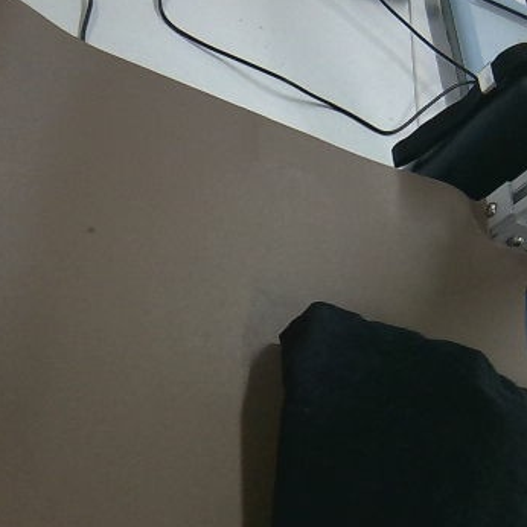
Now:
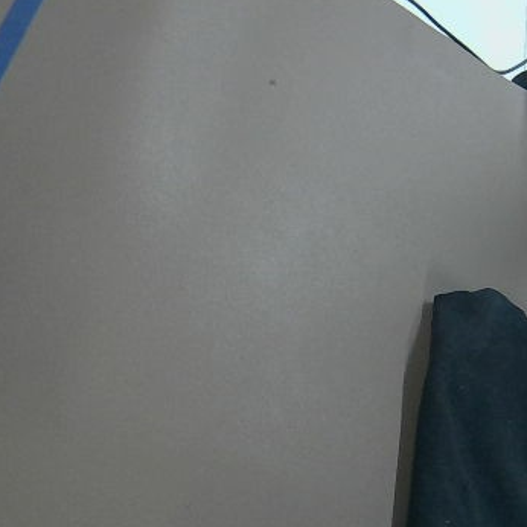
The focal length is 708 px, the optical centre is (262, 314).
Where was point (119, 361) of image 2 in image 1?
[107, 466]
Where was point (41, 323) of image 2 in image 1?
[29, 440]
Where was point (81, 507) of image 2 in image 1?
out of view
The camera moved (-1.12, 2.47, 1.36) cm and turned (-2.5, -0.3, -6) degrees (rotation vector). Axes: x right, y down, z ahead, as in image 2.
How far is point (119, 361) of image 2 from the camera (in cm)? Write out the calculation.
In image 1: (107, 466)
Lens distortion: small
Without the rotation = (107, 466) rotated by (2.5, 0.3, 6) degrees = (99, 417)
Parallax in y = 417 - 361 = 56 px
Pixels from centre = 417 - 314 = 103 px
Depth = (focal length * move down - pixels from centre * move ahead) / parallax = (708 * 2.47 - 103 * 1.36) / 56 = (1748.76 - 140.08) / 56 = 1608.68 / 56 = 28.7 cm
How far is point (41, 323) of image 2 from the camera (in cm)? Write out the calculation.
In image 1: (29, 440)
Lens distortion: small
Without the rotation = (29, 440) rotated by (2.5, 0.3, 6) degrees = (24, 384)
Parallax in y = 384 - 323 = 61 px
Pixels from centre = 384 - 314 = 70 px
Depth = (focal length * move down - pixels from centre * move ahead) / parallax = (708 * 2.47 - 70 * 1.36) / 61 = (1748.76 - 95.2) / 61 = 1653.56 / 61 = 27.1 cm
